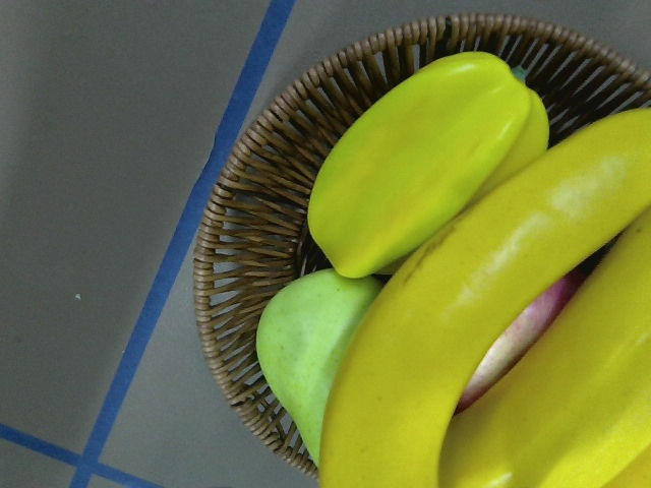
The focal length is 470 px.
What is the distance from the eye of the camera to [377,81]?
7.52 inches

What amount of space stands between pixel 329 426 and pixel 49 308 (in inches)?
7.46

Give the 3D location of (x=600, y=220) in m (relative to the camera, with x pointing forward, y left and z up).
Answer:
(0.142, -0.083, 0.007)

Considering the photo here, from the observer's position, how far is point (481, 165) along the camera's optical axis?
15.1 centimetres

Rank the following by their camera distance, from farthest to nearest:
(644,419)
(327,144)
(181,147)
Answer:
1. (181,147)
2. (327,144)
3. (644,419)

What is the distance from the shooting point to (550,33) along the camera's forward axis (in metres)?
0.174

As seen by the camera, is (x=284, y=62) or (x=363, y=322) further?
(x=284, y=62)

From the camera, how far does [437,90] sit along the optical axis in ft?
0.509

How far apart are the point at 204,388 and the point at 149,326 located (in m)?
0.049

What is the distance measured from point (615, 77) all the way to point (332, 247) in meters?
0.129

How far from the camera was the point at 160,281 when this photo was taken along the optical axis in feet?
0.832

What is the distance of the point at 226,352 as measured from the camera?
0.217 meters

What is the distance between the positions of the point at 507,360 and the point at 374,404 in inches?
2.00

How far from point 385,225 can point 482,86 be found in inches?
2.18

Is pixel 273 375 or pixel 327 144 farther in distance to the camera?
pixel 327 144

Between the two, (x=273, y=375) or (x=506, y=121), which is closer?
(x=506, y=121)

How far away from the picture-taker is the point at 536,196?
143 millimetres

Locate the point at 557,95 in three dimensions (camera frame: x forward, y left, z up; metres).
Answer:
(0.197, -0.098, 0.062)

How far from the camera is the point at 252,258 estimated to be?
0.220m

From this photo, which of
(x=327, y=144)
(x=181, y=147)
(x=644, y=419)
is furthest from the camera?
(x=181, y=147)

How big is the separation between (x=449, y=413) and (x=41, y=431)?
0.259 meters

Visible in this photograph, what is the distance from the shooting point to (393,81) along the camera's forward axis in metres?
0.193

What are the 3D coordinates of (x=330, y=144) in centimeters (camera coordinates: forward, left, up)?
(21.0, -0.2, 4.4)
